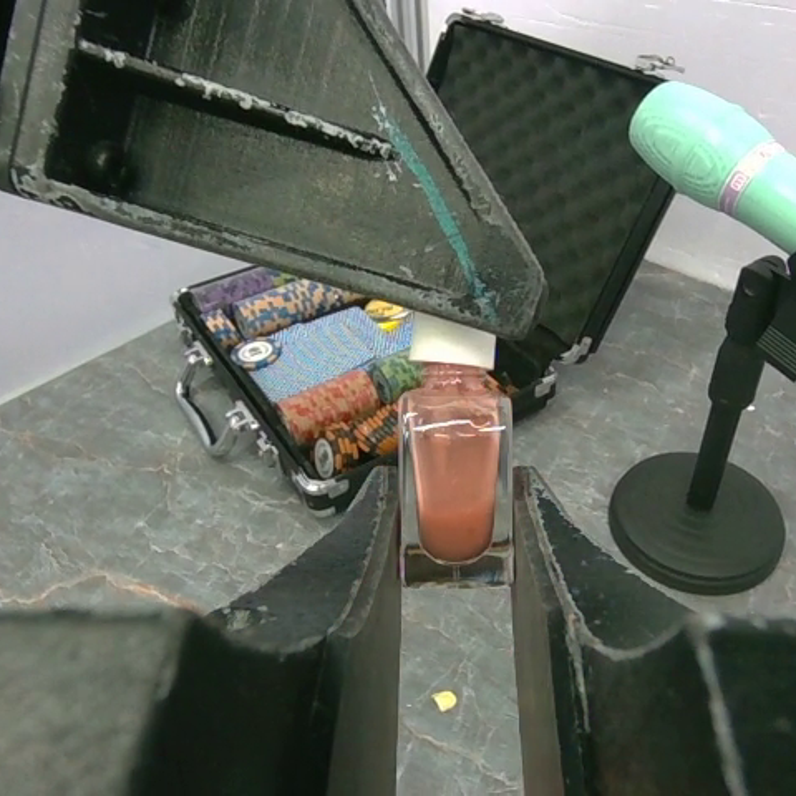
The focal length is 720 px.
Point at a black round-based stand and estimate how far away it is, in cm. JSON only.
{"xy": [708, 551], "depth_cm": 43.3}
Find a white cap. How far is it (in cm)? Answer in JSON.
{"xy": [455, 344], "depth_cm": 12.7}
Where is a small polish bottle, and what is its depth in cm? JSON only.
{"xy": [455, 413], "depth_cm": 12.2}
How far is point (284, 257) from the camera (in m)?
0.119
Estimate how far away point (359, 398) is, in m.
0.512
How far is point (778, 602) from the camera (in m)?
0.422
